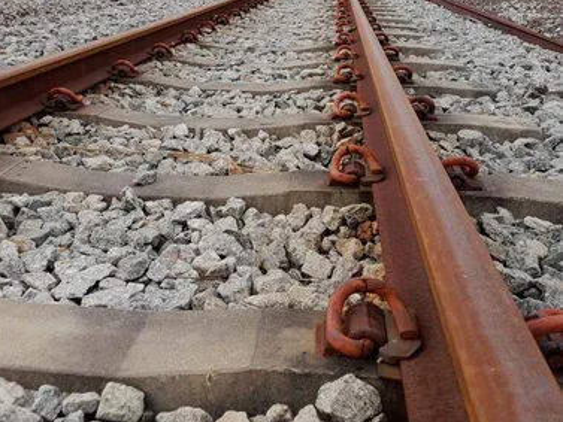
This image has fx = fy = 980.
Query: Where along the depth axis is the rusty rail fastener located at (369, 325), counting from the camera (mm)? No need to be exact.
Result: 883 mm.
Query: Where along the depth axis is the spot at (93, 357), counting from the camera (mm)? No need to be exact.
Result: 888 mm.
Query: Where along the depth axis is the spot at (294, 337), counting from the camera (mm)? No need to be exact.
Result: 889 mm.
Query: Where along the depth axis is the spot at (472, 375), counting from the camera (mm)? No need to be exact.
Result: 861 mm.
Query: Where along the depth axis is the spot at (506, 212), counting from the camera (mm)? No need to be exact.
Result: 929 mm.
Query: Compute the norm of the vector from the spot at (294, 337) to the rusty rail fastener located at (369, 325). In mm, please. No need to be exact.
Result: 68 mm.
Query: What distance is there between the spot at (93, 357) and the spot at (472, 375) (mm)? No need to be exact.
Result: 338 mm.
